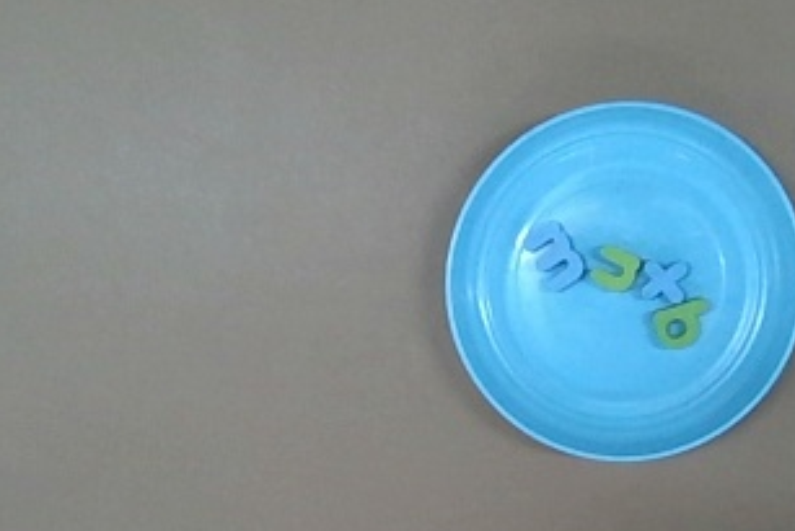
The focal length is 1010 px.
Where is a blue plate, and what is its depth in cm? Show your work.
Location: (625, 270)
Endpoints: (626, 102), (626, 459)
Span in pixels = 459 − 102 = 357 px
True span ≈ 19.9 cm
Distance = focal length × true span ÷ span in pixels = 1010 × 19.9 ÷ 357 = 56.3 cm
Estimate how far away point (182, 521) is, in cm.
62.8
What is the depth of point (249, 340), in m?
0.609
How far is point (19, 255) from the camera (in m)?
0.614
